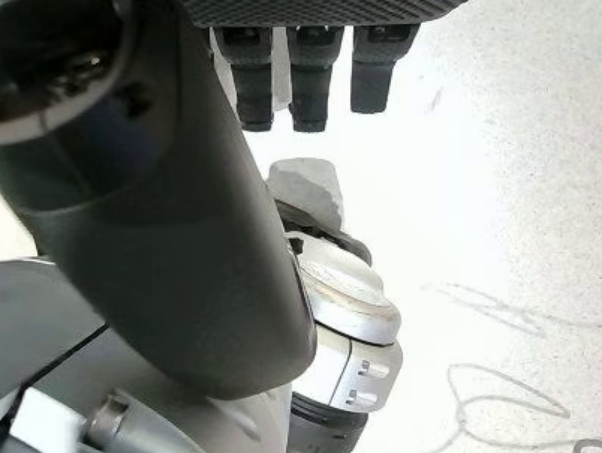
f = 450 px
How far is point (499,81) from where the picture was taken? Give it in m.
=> 0.741 m
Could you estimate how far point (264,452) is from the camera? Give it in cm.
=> 12.5 cm
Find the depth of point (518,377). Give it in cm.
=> 73.3 cm
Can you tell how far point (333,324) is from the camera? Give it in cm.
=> 27.6 cm
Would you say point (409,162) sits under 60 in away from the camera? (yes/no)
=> Yes
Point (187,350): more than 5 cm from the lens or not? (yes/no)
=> Yes
